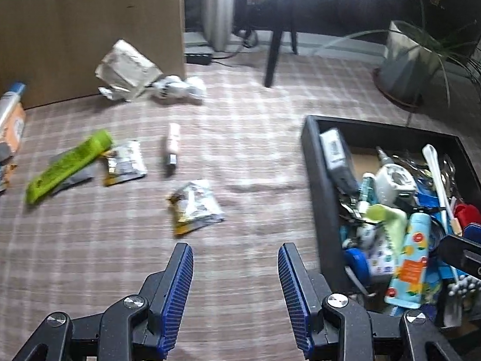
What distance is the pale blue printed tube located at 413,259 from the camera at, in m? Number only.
0.225
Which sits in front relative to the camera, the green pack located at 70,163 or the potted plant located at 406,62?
green pack
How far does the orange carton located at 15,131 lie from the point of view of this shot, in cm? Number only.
34.4
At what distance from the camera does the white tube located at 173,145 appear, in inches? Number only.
13.9
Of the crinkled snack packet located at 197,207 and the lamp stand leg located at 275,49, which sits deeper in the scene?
lamp stand leg
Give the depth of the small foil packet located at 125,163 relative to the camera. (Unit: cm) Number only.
34.2
